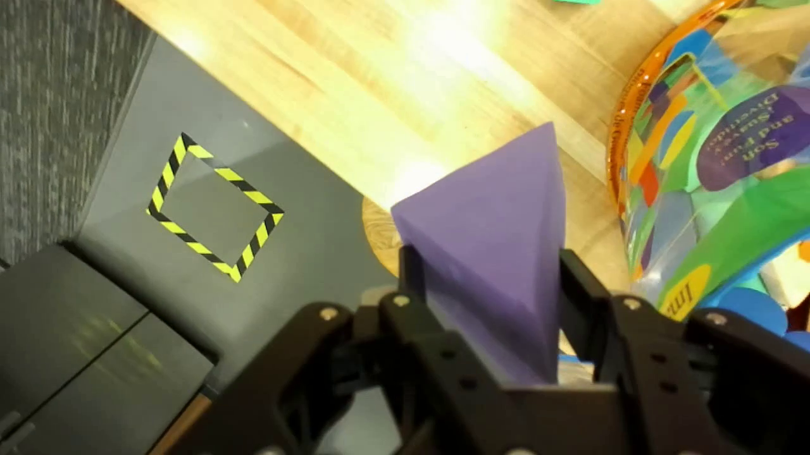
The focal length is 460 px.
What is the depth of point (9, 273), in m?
1.918
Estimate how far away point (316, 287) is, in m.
1.910
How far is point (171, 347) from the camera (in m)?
2.112
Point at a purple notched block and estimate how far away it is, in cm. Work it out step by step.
Location: (482, 222)
Endpoints: (469, 164), (556, 363)
Span in the image = sqrt((556 - 469)**2 + (363 - 164)**2) = 217 px
Physical span ~ 7.6 cm
Depth = focal length * physical span / span in the image = 460 * 7.6 / 217 = 16.1 cm
